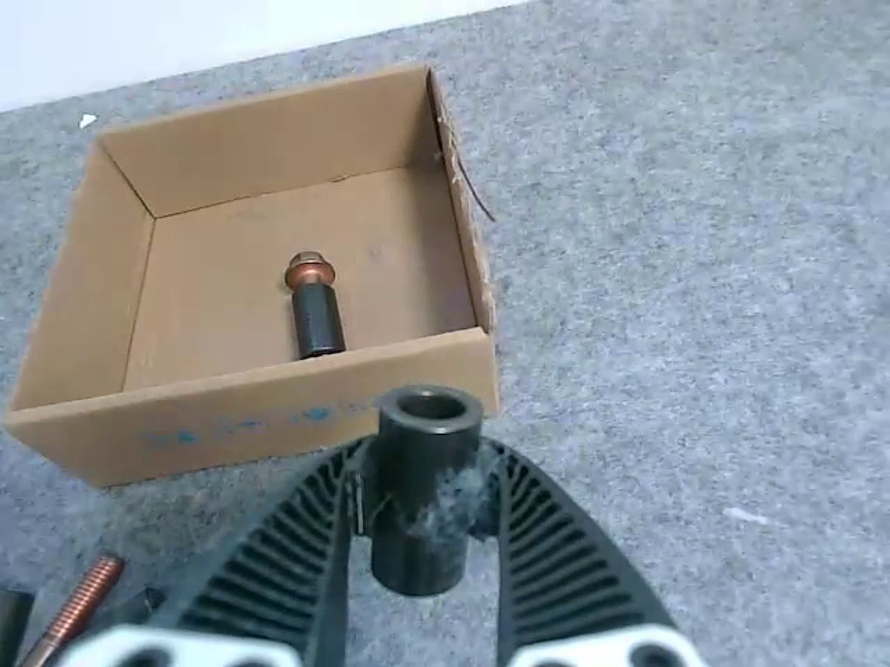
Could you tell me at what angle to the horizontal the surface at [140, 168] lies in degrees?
86
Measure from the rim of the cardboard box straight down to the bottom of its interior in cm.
5
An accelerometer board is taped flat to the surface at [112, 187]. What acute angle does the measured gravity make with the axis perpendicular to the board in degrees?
88
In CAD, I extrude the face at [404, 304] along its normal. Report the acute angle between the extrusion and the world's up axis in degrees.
1
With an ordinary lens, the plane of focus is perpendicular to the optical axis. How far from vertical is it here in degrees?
54
